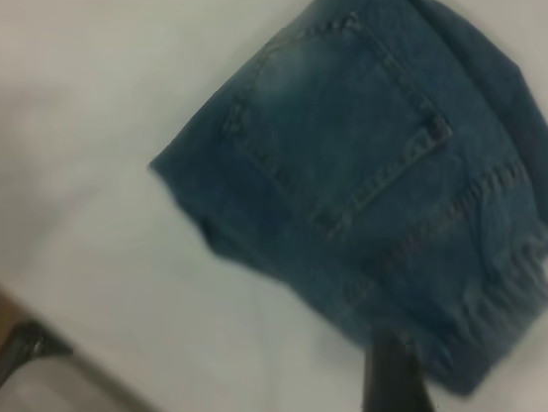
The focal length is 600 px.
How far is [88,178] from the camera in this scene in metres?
0.482

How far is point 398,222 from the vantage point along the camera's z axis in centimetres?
41.6

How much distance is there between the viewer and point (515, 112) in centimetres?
41.6

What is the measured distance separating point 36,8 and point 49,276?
21.7 cm

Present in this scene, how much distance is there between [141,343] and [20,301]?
105mm

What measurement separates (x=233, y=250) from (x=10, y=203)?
0.616 feet

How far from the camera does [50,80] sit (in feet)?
1.602

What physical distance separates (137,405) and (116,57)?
27.4cm

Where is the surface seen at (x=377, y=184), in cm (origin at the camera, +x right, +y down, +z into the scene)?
(7.2, -1.5, 41.7)

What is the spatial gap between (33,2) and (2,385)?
30.9cm

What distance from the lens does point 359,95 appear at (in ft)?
1.371

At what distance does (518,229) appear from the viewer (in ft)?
1.321

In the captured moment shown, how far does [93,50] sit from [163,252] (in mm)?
171

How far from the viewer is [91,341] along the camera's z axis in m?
0.477

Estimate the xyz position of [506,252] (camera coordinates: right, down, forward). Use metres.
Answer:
(0.155, 0.031, 0.403)

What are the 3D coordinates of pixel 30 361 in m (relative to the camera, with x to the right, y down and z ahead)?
(-0.194, 0.124, 0.482)

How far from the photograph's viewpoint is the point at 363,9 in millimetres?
420

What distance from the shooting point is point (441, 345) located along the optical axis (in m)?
0.408
